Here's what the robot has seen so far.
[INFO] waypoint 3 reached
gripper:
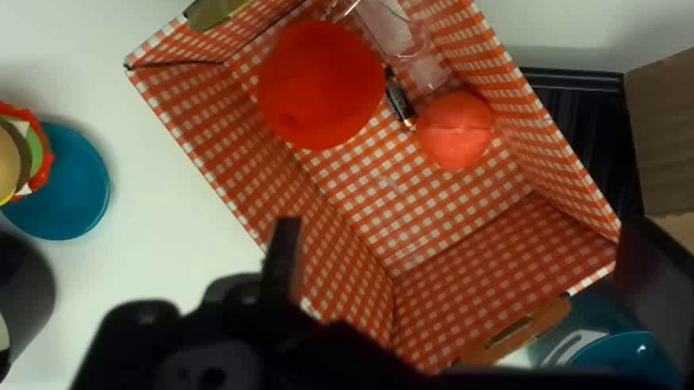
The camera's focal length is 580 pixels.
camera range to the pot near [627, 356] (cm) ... 48.1
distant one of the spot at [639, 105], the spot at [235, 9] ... spot at [639, 105]
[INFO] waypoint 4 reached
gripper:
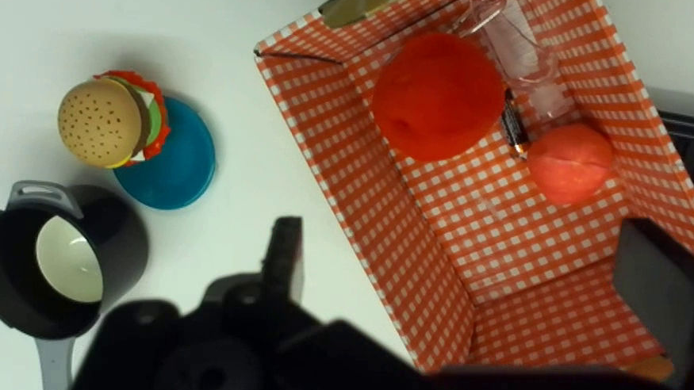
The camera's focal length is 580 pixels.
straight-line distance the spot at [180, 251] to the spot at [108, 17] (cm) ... 21.0
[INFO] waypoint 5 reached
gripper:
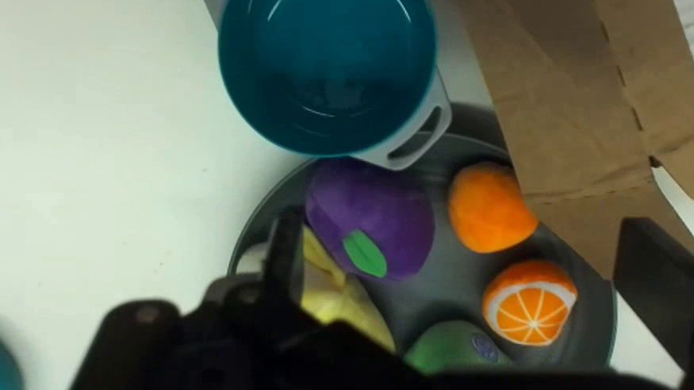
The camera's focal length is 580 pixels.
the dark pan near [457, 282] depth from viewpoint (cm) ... 40.1
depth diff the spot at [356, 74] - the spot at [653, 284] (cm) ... 22.2
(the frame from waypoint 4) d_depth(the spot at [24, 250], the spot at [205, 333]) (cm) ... 39.1
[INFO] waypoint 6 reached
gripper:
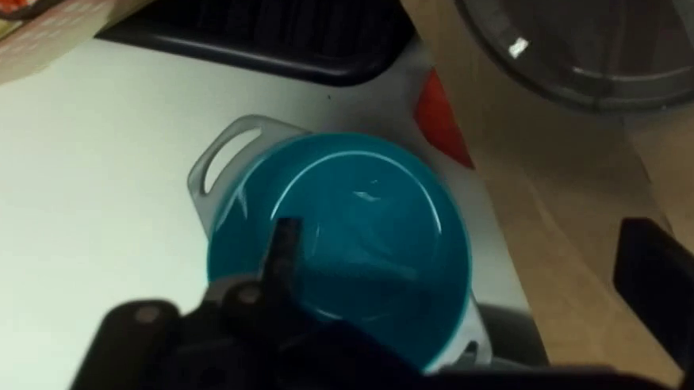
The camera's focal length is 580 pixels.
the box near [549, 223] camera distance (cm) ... 22.2
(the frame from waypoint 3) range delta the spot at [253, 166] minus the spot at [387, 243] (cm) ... -6.8
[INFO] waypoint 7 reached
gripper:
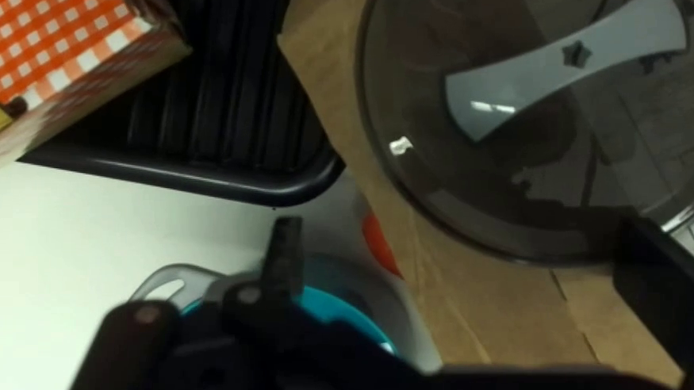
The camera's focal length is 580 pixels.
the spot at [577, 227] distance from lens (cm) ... 16.6
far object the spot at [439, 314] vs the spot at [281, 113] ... spot at [281, 113]
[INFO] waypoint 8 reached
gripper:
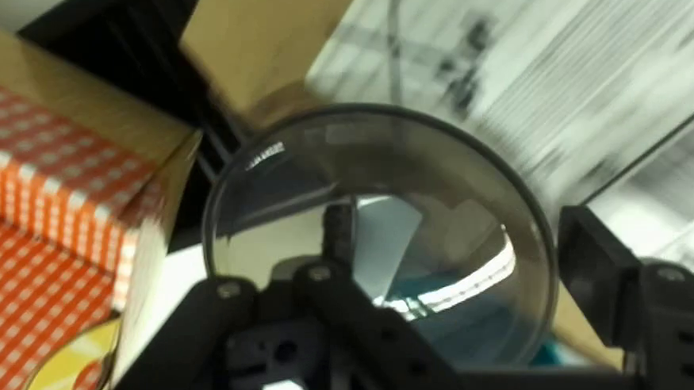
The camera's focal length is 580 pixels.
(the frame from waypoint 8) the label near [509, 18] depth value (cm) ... 15.3
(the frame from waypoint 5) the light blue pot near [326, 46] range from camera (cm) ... 35.9
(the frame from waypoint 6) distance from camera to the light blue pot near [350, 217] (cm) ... 30.8
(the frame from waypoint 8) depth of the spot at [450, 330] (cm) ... 18.5
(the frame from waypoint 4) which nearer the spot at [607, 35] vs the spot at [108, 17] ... spot at [607, 35]
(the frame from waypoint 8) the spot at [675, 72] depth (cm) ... 15.0
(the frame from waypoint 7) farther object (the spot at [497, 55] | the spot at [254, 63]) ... spot at [254, 63]
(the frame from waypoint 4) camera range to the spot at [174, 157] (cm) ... 49.7
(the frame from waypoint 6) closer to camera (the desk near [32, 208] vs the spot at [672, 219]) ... spot at [672, 219]
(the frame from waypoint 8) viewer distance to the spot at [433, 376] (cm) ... 8.8
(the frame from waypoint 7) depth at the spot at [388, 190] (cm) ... 20.6
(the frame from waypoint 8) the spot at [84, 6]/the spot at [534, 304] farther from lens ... spot at [84, 6]
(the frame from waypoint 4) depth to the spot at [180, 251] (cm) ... 52.5
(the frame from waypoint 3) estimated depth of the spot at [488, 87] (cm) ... 36.4
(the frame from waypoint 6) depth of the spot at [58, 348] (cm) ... 35.3
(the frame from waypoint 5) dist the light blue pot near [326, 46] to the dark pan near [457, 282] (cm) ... 18.1
